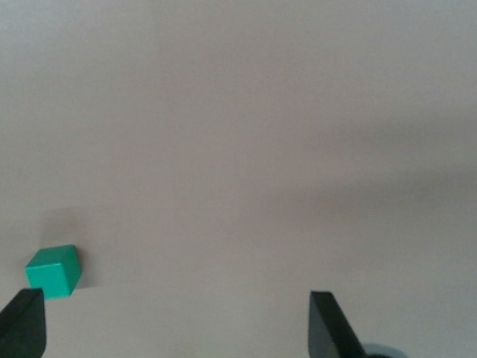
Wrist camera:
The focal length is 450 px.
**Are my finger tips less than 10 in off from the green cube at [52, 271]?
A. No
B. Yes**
A

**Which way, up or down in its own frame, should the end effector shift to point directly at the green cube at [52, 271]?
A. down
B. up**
A

